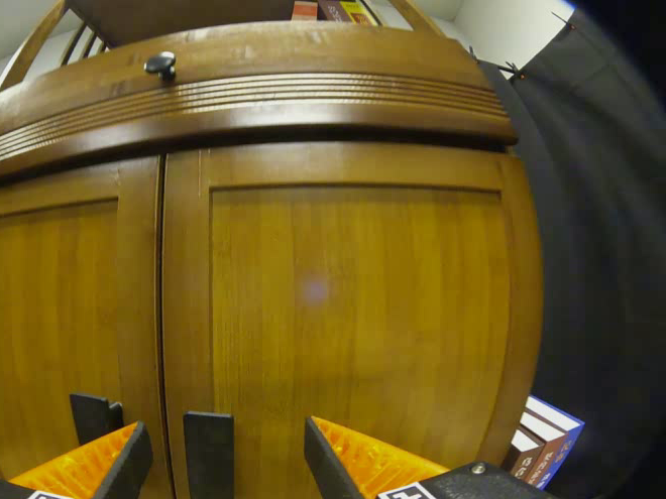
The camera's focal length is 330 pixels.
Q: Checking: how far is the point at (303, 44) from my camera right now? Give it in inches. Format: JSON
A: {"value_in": 9.4}
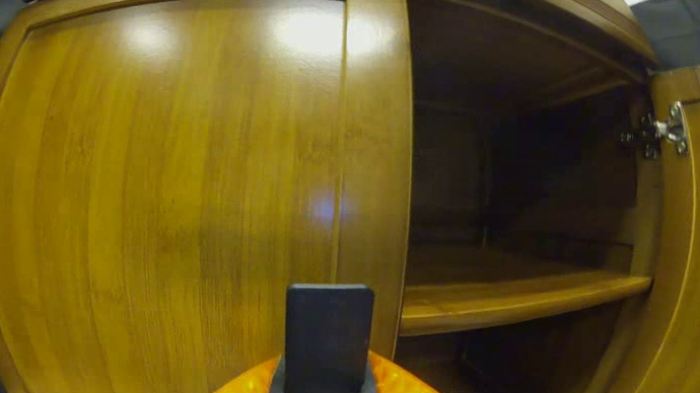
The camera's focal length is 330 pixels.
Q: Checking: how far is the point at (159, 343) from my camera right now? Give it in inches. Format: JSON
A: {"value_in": 5.1}
